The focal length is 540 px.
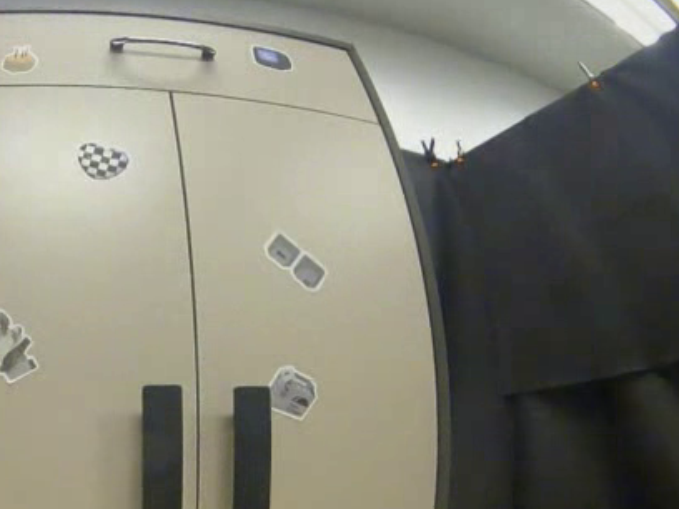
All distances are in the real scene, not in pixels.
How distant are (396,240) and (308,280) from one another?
4.50 inches

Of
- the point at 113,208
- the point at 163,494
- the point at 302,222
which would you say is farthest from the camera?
the point at 302,222

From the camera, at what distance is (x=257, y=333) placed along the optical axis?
0.418 m

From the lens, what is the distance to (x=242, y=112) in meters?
0.516

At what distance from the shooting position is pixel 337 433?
43.3 cm

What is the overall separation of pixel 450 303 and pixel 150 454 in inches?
34.14

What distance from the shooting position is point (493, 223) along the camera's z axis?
1183mm

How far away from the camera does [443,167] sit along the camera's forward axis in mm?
1268

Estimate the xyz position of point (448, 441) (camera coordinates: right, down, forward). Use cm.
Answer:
(11.7, 18.3, 47.9)

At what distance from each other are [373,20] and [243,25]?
1888 millimetres

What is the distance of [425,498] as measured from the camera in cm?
45.4

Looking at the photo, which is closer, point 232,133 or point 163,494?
point 163,494

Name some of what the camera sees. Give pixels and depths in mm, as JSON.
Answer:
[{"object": "tall beige double-door shoe cabinet", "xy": [59, 318], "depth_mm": 339}, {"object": "metal handle", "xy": [162, 47], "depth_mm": 515}]

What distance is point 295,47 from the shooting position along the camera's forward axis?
1.959 feet

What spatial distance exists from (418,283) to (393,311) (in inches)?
1.97

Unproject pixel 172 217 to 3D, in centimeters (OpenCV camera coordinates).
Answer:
(-13.4, -3.6, 42.3)

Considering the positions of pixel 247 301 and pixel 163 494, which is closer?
pixel 163 494

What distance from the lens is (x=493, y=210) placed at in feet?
3.895
